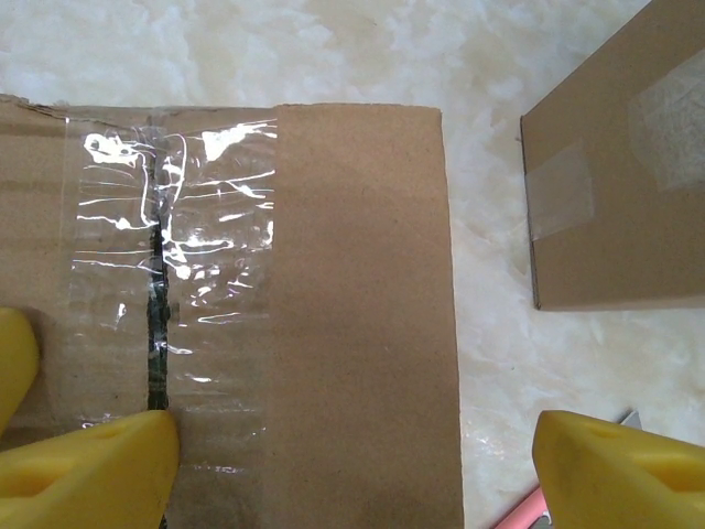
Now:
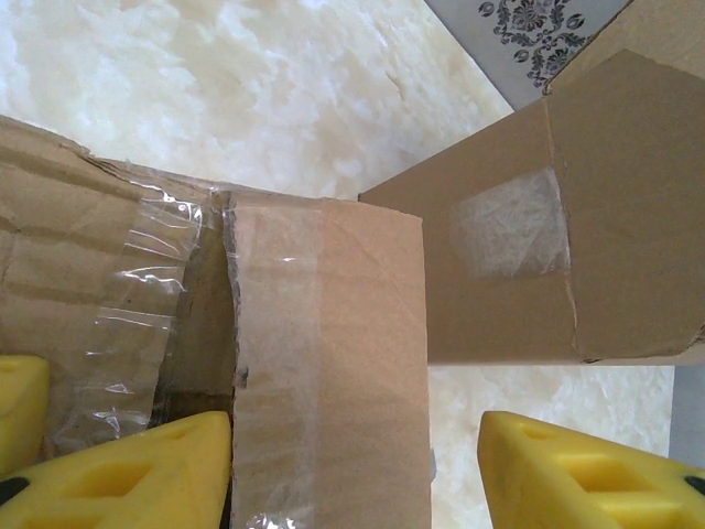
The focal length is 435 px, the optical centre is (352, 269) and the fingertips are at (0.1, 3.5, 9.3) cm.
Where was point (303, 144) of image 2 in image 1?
[449, 74]
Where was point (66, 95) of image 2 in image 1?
[226, 77]
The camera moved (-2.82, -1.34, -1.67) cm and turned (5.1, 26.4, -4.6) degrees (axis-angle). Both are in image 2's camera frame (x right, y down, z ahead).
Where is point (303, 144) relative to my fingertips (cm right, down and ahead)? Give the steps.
Same point in image 1: (449, 74)
Lens distortion: small
Without the rotation = (449, 74) rotated by (-5.1, -26.4, 4.6) degrees = (259, 120)
Parallax in x = 259 − 303 = -44 px
Pixels from centre = 259 − 352 = -93 px
Depth = (focal length × move right − pixels from centre × move ahead) ÷ parallax = (435 × (-2.82) − (-93) × (-1.67)) ÷ (-44) = (-1226.7 − 155.31) ÷ (-44) = -1382.01 ÷ (-44) = 31.4 cm
Right of the camera = (x − centre x) × depth ÷ focal length = (303 − 352) × 31.4 ÷ 435 = -3.5 cm
Down from the camera = (y − centre y) × depth ÷ focal length = (144 − 269) × 31.4 ÷ 435 = -9.0 cm
From the fingertips = (right, down, depth) − fingertips = (-3.5, -9.0, 31.4) − (0.1, 3.5, 9.3) = (-3.6, -12.5, 22.1) cm
If I closed now, would that point be between the fingertips? no
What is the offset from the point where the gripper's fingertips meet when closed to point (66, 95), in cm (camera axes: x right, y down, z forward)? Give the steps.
Same point in image 1: (226, 77)
Lens distortion: small
Without the rotation = (226, 77) rotated by (-5.1, -26.4, 4.6) degrees = (-13, 55)
Parallax in x = -13 − 66 = -79 px
Pixels from centre = -13 − 352 = -365 px
Depth = (focal length × move right − pixels from centre × move ahead) ÷ parallax = (435 × (-2.82) − (-365) × (-1.67)) ÷ (-79) = (-1226.7 − 609.55) ÷ (-79) = -1836.25 ÷ (-79) = 23.2 cm
Right of the camera ≈ -15.5 cm
Down from the camera ≈ -9.4 cm
From the fingertips = (right, down, depth) − fingertips = (-15.5, -9.4, 23.2) − (0.1, 3.5, 9.3) = (-15.6, -12.9, 13.9) cm
If I closed now, would that point be between the fingertips? no
